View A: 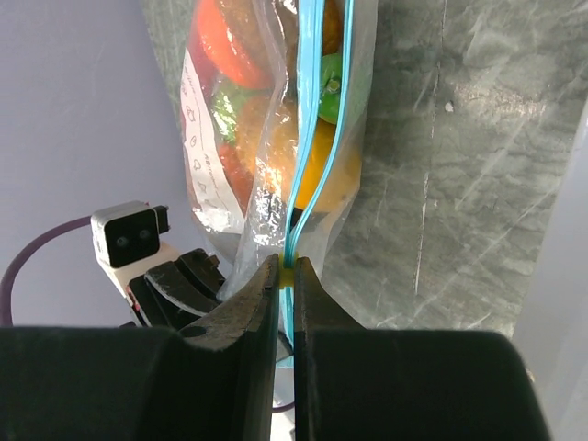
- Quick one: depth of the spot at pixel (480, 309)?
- 9.2 inches
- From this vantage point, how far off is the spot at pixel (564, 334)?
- 7.5 inches
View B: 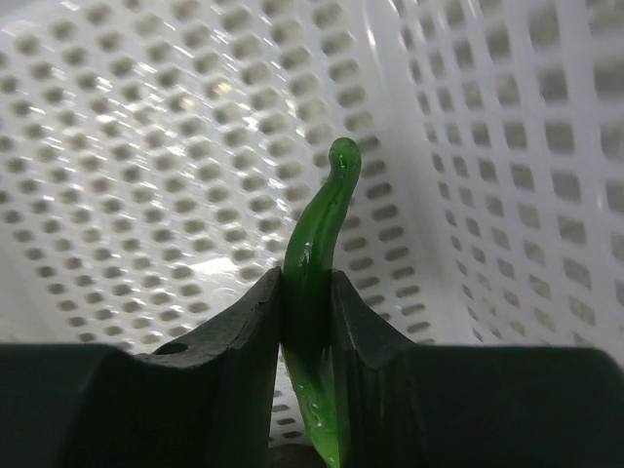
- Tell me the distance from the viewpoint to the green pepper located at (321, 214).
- 5.1 inches
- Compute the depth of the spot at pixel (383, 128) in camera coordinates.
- 5.8 inches
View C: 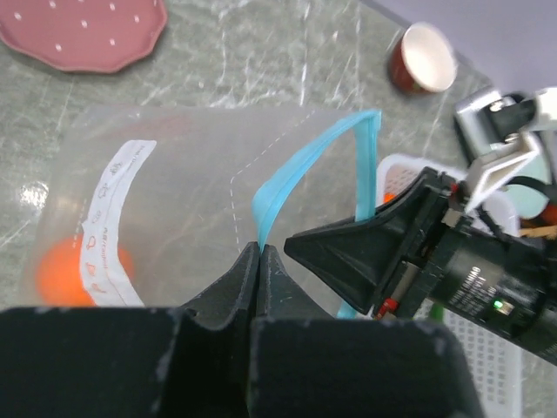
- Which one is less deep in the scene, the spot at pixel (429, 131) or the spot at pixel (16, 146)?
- The spot at pixel (16, 146)
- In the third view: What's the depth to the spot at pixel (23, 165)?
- 14.1 inches
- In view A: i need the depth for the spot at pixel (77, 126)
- 22.0 inches
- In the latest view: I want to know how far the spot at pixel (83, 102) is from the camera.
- 15.4 inches
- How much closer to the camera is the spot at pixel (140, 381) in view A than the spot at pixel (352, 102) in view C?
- 20.4 inches
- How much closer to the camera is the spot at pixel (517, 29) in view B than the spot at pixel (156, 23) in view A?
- 16.4 inches
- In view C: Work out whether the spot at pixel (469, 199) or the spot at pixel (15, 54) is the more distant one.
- The spot at pixel (15, 54)
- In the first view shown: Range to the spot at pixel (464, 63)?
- 6.9 inches
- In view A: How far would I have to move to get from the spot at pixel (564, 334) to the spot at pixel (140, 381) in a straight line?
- 8.9 inches
